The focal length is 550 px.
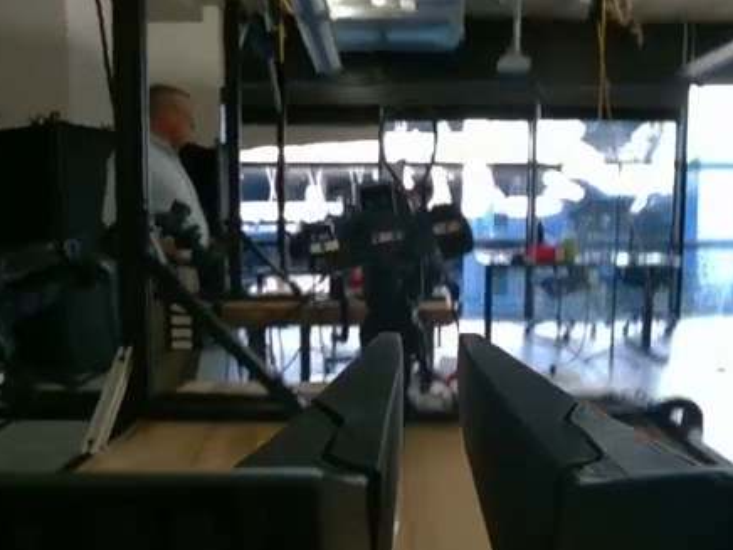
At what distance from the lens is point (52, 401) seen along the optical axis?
2.654 feet

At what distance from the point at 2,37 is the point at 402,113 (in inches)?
116.78

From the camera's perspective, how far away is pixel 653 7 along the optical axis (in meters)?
4.306

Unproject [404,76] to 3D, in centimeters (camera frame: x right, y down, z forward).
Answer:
(33.5, -173.5, 477.3)

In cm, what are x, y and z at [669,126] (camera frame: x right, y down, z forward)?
(258.4, -125.9, 453.5)

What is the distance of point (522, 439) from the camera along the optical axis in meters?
0.072

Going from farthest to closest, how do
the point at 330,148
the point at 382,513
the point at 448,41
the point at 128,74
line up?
1. the point at 330,148
2. the point at 448,41
3. the point at 128,74
4. the point at 382,513

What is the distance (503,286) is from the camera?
4636mm

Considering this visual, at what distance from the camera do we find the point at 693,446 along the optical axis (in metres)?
0.641

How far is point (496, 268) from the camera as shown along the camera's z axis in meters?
4.634

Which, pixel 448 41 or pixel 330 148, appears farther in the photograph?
pixel 330 148

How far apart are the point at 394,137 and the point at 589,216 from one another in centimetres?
181.3

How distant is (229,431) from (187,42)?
172.13 inches

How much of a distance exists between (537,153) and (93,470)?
4594 millimetres

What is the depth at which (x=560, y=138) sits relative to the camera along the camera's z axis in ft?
15.238

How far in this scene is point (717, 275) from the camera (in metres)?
4.510

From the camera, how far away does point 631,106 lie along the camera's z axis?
456.1 centimetres

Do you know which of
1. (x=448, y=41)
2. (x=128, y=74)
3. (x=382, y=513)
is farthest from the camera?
(x=448, y=41)

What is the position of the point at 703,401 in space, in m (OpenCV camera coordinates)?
(2.075, 0.776, 3.277)

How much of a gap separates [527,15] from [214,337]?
4.760 metres

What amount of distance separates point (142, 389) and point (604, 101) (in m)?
4.756

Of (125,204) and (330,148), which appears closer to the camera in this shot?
(125,204)

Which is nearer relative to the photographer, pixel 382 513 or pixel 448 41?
pixel 382 513
